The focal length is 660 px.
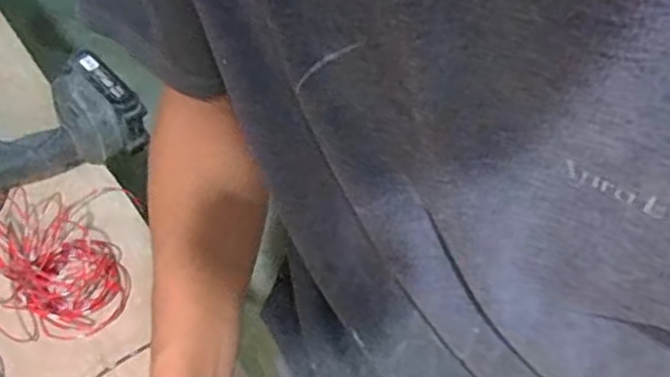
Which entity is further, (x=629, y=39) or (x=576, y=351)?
(x=576, y=351)

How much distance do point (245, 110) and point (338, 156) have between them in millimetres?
51

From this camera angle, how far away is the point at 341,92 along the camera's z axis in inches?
10.07

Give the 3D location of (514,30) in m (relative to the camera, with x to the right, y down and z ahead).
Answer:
(0.051, -0.047, 0.211)

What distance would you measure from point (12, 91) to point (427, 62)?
25.78 inches

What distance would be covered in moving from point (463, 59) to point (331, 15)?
0.048 metres

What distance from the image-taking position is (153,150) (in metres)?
0.413

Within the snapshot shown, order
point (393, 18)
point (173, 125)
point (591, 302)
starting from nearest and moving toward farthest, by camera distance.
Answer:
point (393, 18) < point (591, 302) < point (173, 125)

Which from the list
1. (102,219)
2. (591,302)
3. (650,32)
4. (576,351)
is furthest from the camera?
(102,219)

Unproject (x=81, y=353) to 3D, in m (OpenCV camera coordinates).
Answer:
(-0.220, 0.143, 0.542)

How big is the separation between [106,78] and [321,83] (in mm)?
467

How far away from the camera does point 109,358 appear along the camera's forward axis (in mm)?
543

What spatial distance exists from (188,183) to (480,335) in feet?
0.630

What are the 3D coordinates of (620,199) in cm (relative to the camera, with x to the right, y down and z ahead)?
(8.8, 0.4, 23.2)

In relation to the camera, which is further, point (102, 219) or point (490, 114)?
point (102, 219)

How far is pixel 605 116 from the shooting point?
0.215m

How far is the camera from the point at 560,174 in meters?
0.240

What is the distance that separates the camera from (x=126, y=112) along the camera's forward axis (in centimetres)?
64.0

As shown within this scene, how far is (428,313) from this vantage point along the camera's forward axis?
301 millimetres

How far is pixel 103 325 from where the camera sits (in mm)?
561

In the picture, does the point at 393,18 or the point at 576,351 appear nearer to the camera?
the point at 393,18

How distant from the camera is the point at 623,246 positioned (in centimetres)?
24.3

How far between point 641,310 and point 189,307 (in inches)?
8.81
